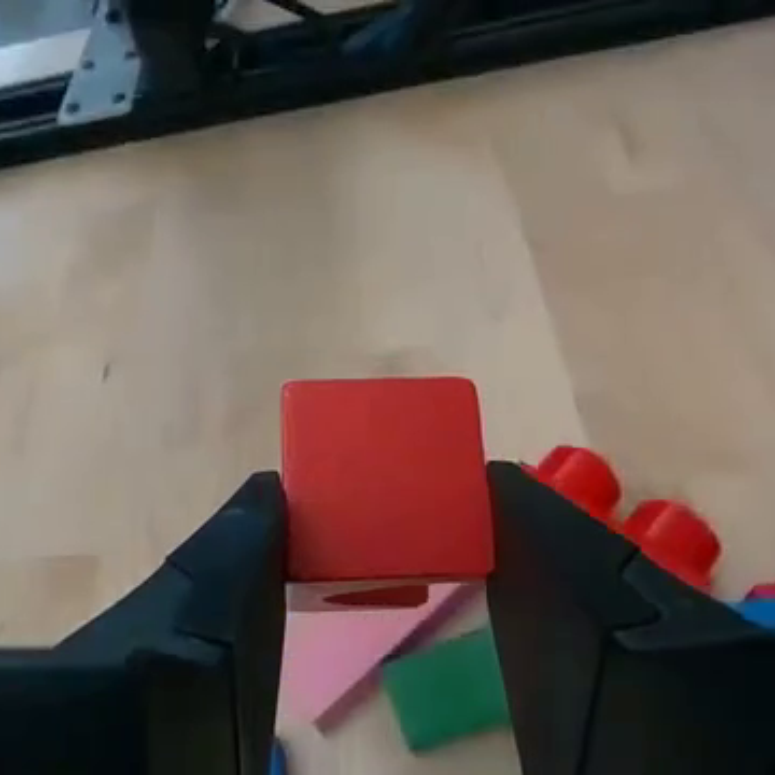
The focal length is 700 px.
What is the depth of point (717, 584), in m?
0.217
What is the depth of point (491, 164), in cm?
36.1
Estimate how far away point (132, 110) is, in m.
0.431
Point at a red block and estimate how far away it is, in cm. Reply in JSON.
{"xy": [386, 474], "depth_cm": 9.8}
